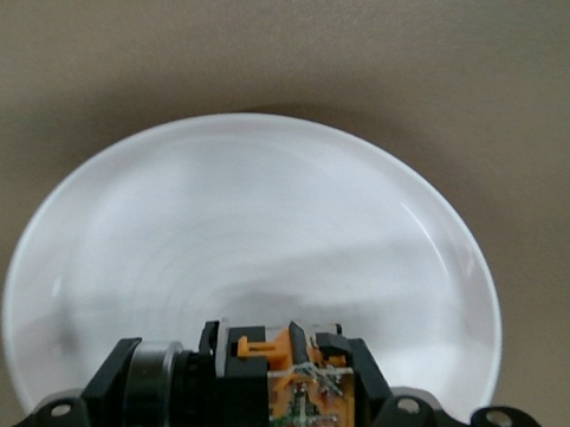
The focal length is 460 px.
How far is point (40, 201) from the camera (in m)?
0.173
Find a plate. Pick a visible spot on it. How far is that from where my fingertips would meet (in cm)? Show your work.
Where the fingertips would meet: pixel (241, 354), depth ≈ 16.4 cm
Plate: pixel (252, 220), depth ≈ 16.7 cm
Forward = object depth − fingertip depth = 16.7 − 16.4 = 0.3 cm
Right of the fingertips ≈ 0.4 cm
Down from the fingertips ≈ -4.8 cm
Straight-line distance = √(forward² + right² + down²) = √(0.3² + 0.4² + (-4.8)²) = 4.8 cm
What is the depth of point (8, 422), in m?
0.203
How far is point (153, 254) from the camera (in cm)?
17.2
